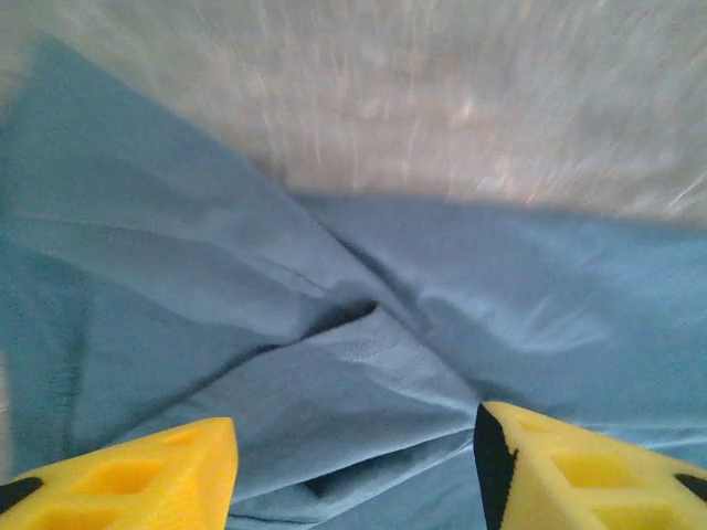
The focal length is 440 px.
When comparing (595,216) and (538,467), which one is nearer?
(538,467)

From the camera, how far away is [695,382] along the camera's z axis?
0.255 meters

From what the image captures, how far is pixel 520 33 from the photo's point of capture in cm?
19.5

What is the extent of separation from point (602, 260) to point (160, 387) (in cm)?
22.6

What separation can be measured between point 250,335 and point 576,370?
17.5 centimetres

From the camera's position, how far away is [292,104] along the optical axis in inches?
7.08

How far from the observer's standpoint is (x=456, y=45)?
0.190 m

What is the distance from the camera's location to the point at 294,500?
0.204 m

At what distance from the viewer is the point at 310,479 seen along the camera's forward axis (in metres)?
0.208

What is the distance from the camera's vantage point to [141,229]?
0.579 feet

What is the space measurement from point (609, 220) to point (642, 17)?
0.097 metres

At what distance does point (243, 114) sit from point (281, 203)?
3.9cm

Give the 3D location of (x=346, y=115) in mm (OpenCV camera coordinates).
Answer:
(-1, -64, 185)

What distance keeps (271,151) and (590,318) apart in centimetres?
18.6

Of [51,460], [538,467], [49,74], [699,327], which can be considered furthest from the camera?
[699,327]

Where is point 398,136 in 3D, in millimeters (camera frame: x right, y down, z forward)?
(22, -57, 192)

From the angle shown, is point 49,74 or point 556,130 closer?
point 49,74

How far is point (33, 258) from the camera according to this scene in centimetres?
17.0

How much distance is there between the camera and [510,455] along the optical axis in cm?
6.8

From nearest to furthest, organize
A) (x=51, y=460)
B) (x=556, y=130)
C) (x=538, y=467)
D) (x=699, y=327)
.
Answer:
(x=538, y=467), (x=51, y=460), (x=556, y=130), (x=699, y=327)

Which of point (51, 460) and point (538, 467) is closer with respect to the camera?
point (538, 467)

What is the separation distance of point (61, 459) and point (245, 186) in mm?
141

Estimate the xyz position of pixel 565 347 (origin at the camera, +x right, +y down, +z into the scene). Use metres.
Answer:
(0.116, 0.043, 0.231)
